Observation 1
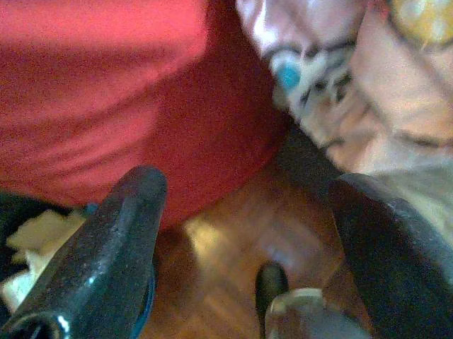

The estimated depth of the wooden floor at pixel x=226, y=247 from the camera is 0.657 m.
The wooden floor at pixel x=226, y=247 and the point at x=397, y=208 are 0.612 m apart.
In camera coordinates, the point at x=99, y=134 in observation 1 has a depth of 0.275 m.
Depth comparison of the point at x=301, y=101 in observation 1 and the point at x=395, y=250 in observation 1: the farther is the point at x=301, y=101 in observation 1.
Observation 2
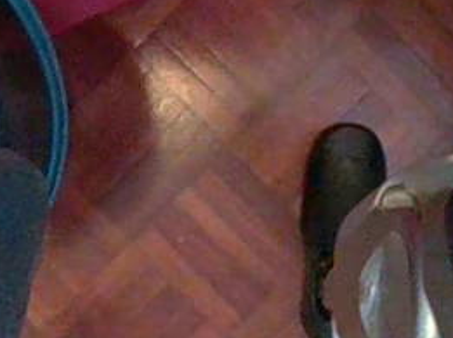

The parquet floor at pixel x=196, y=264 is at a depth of 0.644 m.
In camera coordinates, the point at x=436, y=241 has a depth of 0.108 m.
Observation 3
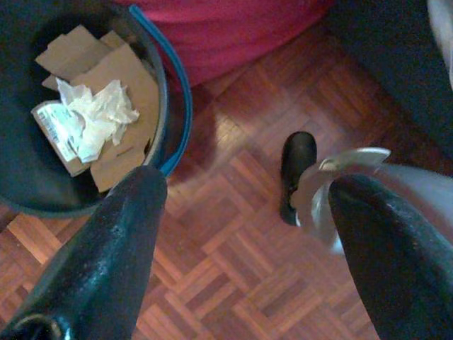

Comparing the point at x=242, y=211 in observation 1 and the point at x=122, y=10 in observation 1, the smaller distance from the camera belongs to the point at x=122, y=10 in observation 1.
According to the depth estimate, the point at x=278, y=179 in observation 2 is 0.636 m from the camera.
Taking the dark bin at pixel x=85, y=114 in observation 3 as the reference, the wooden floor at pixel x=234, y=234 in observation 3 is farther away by 0.150 m.
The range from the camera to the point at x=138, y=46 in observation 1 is 0.212 m.
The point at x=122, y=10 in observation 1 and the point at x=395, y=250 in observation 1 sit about 0.204 m from each other.
